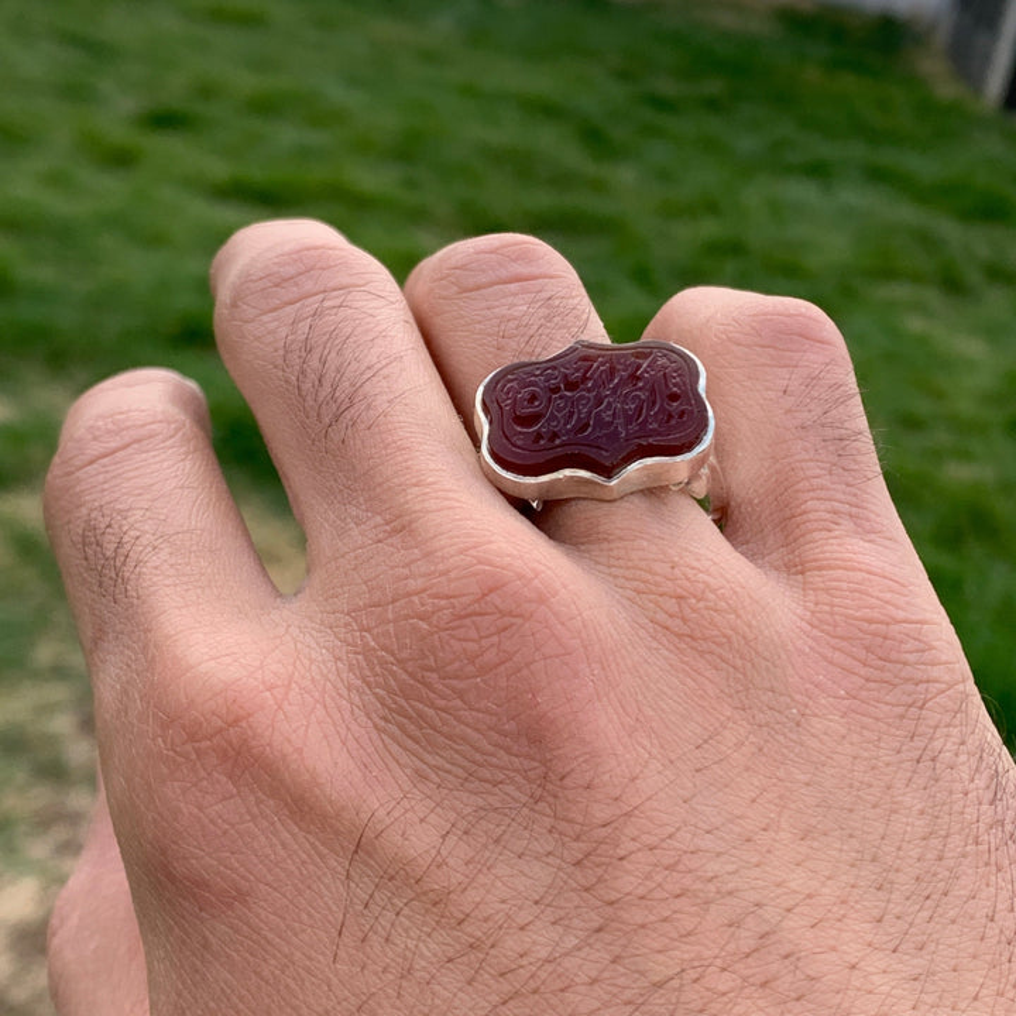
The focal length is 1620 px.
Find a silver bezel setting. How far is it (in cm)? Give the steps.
Position in the image: (590, 481)
Edges: (483, 467), (709, 459)
Apparent size = sqrt((709 - 483)**2 + (467 - 459)**2) = 226 px
True size ~ 2.5 cm
Depth = focal length * true size / apparent size = 1620 * 2.5 / 226 = 17.9 cm
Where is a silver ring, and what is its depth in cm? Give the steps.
Position in the image: (597, 424)
Edges: (479, 432), (710, 415)
Apparent size = sqrt((710 - 479)**2 + (432 - 415)**2) = 232 px
True size ~ 2.6 cm
Depth = focal length * true size / apparent size = 1620 * 2.6 / 232 = 18.2 cm
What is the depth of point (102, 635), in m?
0.184
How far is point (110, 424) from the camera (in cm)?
19.8
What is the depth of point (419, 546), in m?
0.174
